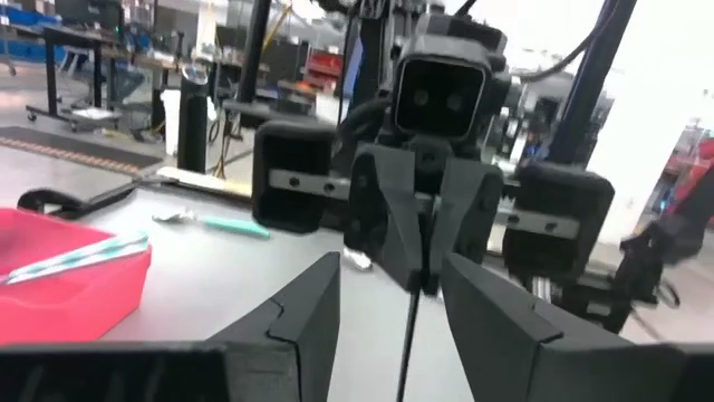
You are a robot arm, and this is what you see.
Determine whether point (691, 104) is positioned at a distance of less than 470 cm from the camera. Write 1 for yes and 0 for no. 1
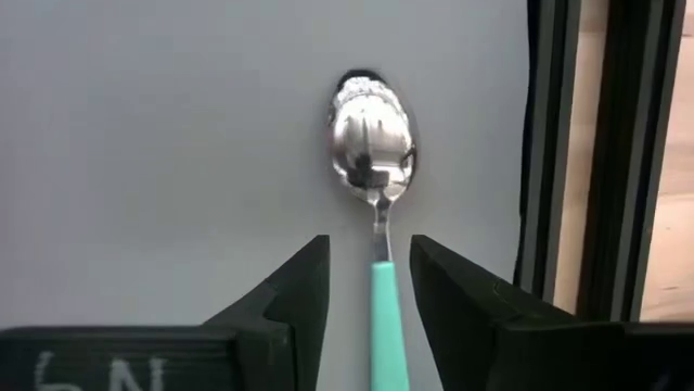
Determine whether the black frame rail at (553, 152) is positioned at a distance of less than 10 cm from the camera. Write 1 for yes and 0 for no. 0
